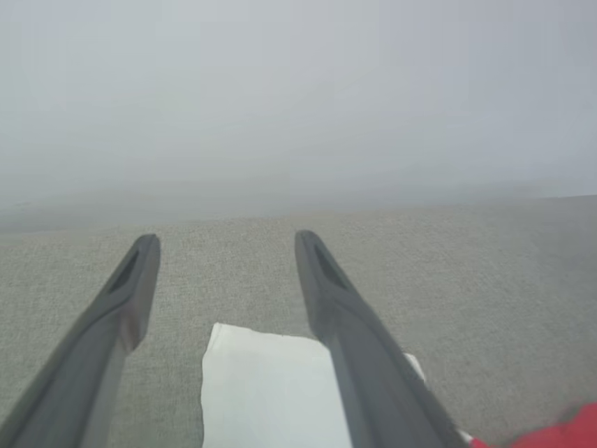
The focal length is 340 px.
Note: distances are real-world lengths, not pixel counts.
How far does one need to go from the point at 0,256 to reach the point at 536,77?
2.232ft

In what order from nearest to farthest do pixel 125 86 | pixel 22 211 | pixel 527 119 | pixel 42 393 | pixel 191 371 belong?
pixel 42 393 → pixel 191 371 → pixel 125 86 → pixel 22 211 → pixel 527 119

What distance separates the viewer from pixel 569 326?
31.9cm

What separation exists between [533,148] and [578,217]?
193mm

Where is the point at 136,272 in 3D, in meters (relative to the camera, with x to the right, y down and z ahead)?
(-0.041, 0.012, 0.083)

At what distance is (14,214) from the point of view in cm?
40.6

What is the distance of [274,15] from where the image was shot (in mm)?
350

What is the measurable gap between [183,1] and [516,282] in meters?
0.413

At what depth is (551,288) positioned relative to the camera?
35.3cm

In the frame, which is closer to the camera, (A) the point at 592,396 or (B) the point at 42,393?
(B) the point at 42,393

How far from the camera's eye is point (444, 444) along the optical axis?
0.056 m

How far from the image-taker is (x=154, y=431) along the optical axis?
0.185 m

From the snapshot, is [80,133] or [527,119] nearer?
[80,133]

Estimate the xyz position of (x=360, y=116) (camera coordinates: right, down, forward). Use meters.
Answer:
(0.081, -0.144, 0.471)

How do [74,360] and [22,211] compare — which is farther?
[22,211]

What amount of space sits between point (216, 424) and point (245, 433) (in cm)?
1.7

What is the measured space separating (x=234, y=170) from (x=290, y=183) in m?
0.090

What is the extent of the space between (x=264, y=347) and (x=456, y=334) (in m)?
0.150

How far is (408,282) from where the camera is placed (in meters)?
0.317

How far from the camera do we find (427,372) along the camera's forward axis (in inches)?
9.99

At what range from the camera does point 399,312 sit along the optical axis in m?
0.288

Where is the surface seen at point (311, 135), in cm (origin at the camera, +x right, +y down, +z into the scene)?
(1.7, -11.9, 46.7)

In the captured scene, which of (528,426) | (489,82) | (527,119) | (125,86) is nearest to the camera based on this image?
(528,426)
